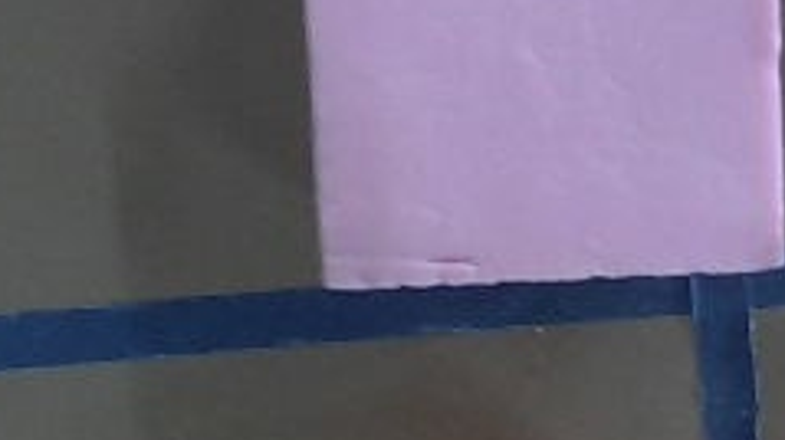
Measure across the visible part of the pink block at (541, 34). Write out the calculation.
Actual size ≈ 6.1 cm
Endpoints: (311, 46), (780, 23)
Apparent size = √((780 - 311)² + (46 - 23)²) = 470 px
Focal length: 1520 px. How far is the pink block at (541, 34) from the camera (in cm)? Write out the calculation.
Depth = focal length × actual size / apparent size = 1520 × 6.1 / 470 = 19.7 cm
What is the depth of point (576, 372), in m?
0.261
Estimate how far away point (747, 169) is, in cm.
19.8
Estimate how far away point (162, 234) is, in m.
0.260
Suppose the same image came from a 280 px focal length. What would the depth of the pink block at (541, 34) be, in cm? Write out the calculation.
Depth = focal length × actual size / apparent size = 280 × 6.1 / 470 = 3.6 cm
